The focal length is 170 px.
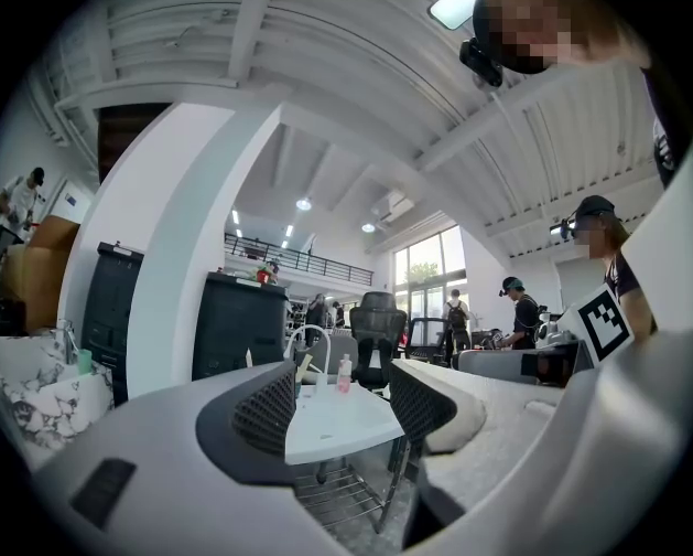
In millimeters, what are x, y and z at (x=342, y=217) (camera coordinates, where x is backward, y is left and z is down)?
(-6966, 193, -2615)

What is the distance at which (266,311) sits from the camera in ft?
2.905

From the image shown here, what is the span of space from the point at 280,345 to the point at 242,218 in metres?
6.483

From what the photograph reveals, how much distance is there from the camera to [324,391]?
2.447 ft

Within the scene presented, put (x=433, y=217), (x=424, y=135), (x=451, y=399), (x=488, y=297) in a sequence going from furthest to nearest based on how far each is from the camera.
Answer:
(x=433, y=217), (x=488, y=297), (x=424, y=135), (x=451, y=399)

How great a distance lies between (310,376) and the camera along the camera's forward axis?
3.459ft

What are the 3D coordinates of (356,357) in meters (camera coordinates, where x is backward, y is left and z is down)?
(-1.128, -0.071, 0.576)

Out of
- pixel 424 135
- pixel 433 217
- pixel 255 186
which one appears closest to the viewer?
pixel 424 135

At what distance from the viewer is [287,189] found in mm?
5804

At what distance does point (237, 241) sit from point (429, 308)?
7424mm

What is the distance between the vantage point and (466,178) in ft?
5.302

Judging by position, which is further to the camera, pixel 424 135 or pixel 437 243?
pixel 437 243

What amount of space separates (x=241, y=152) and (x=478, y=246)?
5.533 m

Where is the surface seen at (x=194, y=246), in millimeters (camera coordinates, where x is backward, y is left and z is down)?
(-504, 586, -120)

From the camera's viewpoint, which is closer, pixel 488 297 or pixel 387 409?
pixel 387 409

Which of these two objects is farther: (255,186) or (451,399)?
(255,186)

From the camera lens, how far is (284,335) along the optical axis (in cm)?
96.3

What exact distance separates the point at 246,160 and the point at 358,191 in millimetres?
5486

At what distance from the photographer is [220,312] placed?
0.748 m

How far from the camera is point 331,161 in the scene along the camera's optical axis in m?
4.519

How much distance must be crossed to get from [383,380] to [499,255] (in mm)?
3555

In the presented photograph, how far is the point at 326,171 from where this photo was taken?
4.889m

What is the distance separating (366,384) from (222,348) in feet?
3.835
